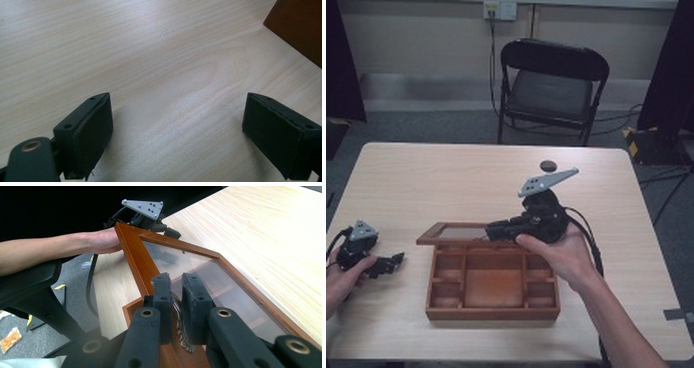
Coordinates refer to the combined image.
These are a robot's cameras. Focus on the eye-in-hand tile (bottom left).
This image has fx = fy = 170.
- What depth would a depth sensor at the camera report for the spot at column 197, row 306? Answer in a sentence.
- The camera sees the spot at column 197, row 306 at a depth of 78 mm.
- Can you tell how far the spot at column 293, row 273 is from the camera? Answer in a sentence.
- The photo places the spot at column 293, row 273 at a depth of 297 mm.
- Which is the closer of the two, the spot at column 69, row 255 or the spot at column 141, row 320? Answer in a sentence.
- Weighing the spot at column 69, row 255 against the spot at column 141, row 320 for camera distance, the nearer is the spot at column 141, row 320.
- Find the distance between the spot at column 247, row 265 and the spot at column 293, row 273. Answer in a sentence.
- The straight-line distance between the spot at column 247, row 265 and the spot at column 293, row 273 is 77 mm.
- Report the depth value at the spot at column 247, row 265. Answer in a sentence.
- The distance from the camera to the spot at column 247, row 265 is 336 mm.
